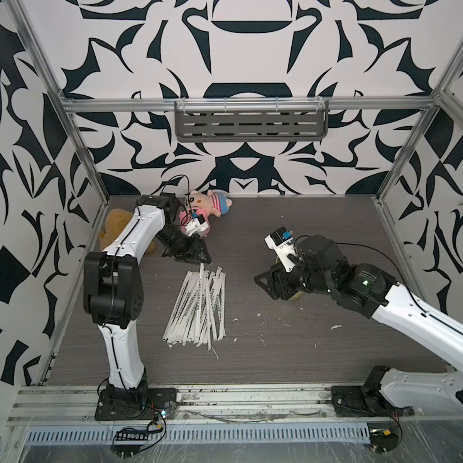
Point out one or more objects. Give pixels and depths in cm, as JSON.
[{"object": "eleventh wrapped white straw", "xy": [222, 332], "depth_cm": 86.6}, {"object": "aluminium base rail", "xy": [273, 405], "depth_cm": 76.4}]
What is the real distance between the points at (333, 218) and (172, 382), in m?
0.815
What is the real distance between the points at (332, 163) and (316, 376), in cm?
76.5
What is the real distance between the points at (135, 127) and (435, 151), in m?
1.016
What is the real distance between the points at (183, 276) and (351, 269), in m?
0.591
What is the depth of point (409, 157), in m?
1.095
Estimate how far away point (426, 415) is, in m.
0.739
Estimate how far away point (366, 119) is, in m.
1.018
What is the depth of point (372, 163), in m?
1.157
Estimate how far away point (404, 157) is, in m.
1.101
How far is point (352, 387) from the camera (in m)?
0.775
